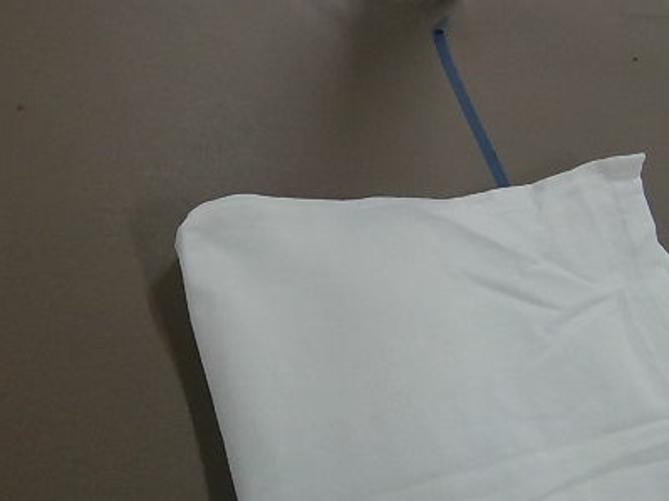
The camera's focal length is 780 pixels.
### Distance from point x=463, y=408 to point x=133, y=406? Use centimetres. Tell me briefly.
The vector from point x=133, y=406 to point x=463, y=408 has a length of 16.2 centimetres.

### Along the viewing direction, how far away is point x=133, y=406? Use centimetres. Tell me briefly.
The depth of point x=133, y=406 is 33.3 centimetres.

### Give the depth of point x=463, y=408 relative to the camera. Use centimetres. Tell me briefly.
In camera coordinates, point x=463, y=408 has a depth of 39.4 centimetres.

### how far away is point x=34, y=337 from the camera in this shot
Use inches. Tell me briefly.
Measured from the camera, point x=34, y=337 is 13.0 inches away.

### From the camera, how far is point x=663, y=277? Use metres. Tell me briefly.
The range from the camera to point x=663, y=277 is 0.497 metres.

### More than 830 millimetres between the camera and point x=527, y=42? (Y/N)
N

